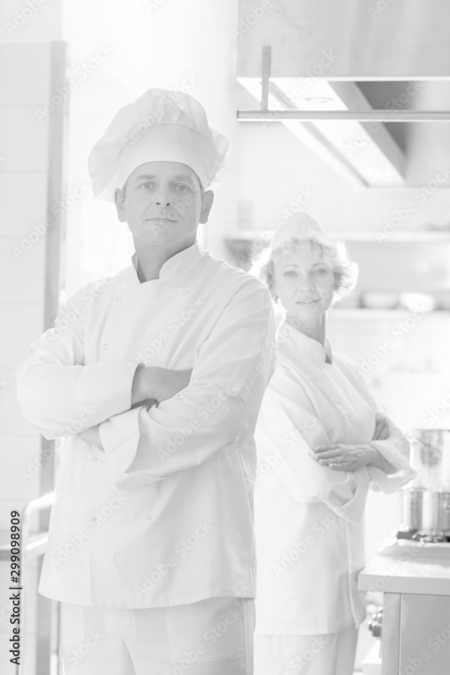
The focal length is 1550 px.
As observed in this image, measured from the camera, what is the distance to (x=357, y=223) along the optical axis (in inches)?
376

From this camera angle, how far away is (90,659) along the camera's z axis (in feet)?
9.18

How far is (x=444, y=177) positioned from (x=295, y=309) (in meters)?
0.61

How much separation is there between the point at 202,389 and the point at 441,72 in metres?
0.79

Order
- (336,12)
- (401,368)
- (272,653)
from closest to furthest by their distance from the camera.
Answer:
(336,12) → (272,653) → (401,368)

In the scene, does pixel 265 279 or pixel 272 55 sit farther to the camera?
pixel 265 279

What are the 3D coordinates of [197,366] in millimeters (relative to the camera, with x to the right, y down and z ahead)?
(-51, 55, 2890)

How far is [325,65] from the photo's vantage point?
3.12m

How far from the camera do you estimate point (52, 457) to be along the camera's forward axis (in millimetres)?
4713

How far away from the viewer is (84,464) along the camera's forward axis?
292cm

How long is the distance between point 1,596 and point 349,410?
3.94 ft

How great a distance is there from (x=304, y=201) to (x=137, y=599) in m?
7.03

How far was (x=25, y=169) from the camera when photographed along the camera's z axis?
15.4ft

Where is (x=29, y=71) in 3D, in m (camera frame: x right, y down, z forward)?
(-0.58, -0.79, 4.63)

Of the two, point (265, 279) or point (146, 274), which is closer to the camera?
point (146, 274)

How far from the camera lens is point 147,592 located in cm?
274

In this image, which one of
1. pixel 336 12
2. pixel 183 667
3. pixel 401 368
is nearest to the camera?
pixel 183 667

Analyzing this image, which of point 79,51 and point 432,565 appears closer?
point 432,565

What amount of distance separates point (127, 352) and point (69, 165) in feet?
7.05

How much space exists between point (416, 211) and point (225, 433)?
673 centimetres

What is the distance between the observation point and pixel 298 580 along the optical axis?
3.82 meters

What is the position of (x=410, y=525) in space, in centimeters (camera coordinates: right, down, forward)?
(50, 50, 416)

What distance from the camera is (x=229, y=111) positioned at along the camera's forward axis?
968 cm
